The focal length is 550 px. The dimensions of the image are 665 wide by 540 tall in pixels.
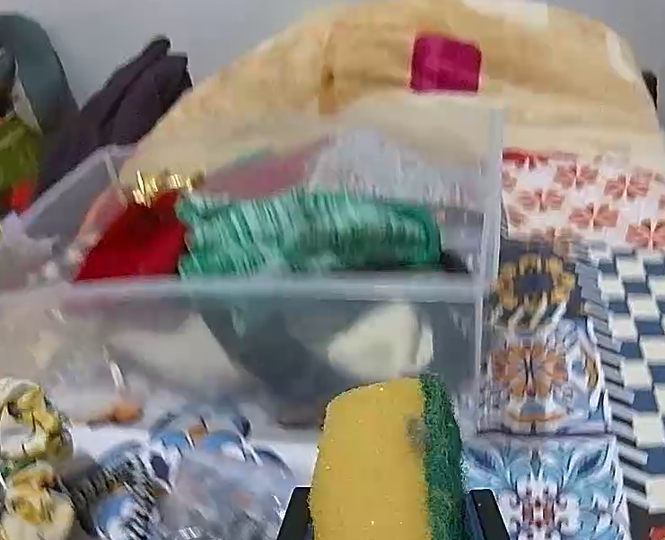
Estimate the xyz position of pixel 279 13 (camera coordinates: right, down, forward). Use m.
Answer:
(-0.162, -0.740, 1.463)

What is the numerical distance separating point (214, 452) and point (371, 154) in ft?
1.043

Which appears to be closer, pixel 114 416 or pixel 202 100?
pixel 114 416

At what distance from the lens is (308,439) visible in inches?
8.32

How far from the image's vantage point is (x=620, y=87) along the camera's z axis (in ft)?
2.005

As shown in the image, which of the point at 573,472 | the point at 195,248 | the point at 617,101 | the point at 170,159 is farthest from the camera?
the point at 617,101

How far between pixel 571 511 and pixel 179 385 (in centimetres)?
16.1

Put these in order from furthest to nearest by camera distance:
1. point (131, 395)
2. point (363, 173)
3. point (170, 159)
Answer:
point (363, 173)
point (170, 159)
point (131, 395)

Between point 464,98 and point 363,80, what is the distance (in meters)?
0.132

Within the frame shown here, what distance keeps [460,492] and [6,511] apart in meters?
0.171

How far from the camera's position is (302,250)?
0.722 ft

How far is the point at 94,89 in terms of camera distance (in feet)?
5.591

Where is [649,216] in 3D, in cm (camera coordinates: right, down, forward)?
(24.6, -5.2, 38.7)

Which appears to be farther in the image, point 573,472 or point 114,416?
point 114,416

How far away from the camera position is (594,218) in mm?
406

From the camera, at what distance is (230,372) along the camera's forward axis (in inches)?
8.16

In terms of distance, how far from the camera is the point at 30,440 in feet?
0.622

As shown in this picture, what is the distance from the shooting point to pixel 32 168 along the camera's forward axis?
1601 millimetres

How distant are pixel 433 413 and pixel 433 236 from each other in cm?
13.7

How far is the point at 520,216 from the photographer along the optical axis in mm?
429

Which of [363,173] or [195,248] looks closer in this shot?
[195,248]

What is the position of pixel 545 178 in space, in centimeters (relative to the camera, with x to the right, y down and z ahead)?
(19.0, -8.9, 47.7)

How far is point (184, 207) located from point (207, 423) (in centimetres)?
9.5
